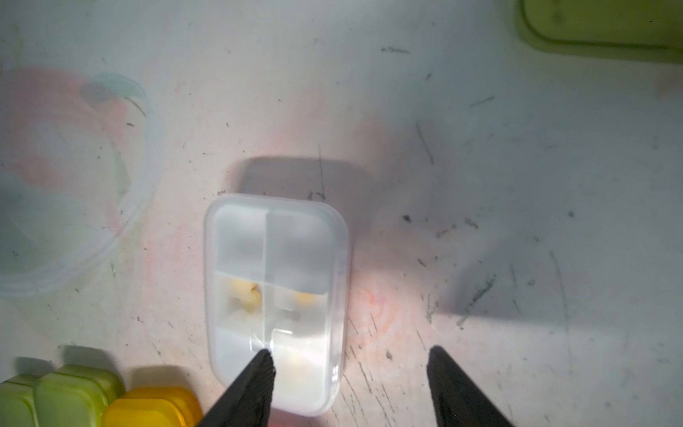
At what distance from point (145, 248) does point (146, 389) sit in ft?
0.330

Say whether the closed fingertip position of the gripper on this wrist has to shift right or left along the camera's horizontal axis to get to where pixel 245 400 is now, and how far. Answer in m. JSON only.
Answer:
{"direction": "left", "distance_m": 0.030}

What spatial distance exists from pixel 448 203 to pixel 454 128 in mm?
29

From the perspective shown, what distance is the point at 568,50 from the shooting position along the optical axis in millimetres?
86

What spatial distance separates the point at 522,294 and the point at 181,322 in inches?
7.64

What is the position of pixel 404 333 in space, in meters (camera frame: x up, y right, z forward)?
(-0.052, 0.030, 0.118)

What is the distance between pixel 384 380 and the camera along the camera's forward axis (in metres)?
0.125

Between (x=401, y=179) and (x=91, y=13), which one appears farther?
(x=91, y=13)

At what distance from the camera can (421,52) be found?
99 millimetres

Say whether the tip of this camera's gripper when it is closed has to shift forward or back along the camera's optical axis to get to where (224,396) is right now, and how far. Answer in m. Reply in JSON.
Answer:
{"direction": "back", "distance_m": 0.024}

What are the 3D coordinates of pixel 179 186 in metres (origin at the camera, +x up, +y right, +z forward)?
(0.018, -0.097, 0.142)

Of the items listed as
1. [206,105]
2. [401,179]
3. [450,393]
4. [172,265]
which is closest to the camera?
[450,393]

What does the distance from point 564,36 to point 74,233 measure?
296 mm

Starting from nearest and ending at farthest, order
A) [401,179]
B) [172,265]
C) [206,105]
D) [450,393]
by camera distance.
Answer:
[450,393], [401,179], [206,105], [172,265]

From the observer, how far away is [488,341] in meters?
0.109

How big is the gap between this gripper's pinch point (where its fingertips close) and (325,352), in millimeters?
28

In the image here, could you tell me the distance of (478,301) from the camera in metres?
0.107

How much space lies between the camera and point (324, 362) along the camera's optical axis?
0.394ft

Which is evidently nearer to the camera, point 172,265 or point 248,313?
point 248,313

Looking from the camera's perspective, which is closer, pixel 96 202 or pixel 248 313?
pixel 248 313

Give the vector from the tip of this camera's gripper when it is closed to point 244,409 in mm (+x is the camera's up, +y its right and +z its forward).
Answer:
(-2, -30, -24)

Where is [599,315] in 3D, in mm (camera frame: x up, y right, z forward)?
(-35, 102, 95)

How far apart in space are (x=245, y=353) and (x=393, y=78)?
0.487ft

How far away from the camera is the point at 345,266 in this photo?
0.394 ft

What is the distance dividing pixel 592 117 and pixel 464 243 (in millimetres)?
61

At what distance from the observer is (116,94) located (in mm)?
145

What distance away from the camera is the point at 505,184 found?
0.320 feet
